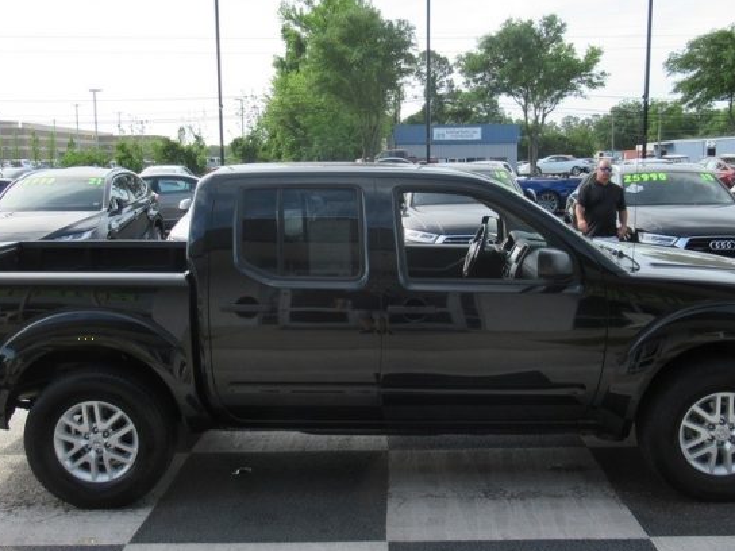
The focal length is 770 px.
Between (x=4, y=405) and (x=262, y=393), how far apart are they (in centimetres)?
141

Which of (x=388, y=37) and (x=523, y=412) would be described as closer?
(x=523, y=412)

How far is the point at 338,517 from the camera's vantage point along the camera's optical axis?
4.09m

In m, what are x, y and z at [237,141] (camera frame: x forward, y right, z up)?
(45.70, -7.77, 8.01)

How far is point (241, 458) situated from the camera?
16.3 feet

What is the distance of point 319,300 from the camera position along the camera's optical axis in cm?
407

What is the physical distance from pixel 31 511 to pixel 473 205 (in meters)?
6.57

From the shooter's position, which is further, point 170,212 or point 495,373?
point 170,212

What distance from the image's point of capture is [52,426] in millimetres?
4094

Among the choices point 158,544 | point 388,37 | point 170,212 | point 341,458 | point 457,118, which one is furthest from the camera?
point 457,118

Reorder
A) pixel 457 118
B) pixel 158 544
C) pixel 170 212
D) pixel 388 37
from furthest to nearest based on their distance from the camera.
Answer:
pixel 457 118, pixel 388 37, pixel 170 212, pixel 158 544

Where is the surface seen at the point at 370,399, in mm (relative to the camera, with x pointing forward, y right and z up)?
(4163, 17, -666)

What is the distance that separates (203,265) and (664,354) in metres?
2.47

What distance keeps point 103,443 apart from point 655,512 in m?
2.97

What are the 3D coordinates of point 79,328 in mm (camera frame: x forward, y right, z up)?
(4021, -1517, -280)

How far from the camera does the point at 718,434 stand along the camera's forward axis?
163 inches

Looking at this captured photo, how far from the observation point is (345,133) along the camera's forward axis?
4109cm

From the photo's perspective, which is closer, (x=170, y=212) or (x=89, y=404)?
(x=89, y=404)

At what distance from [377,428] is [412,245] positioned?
144cm

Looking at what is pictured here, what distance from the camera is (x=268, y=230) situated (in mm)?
4166

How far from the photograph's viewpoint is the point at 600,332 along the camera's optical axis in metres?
4.10

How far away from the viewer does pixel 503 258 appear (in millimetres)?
4897

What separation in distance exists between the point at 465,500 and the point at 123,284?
221 centimetres
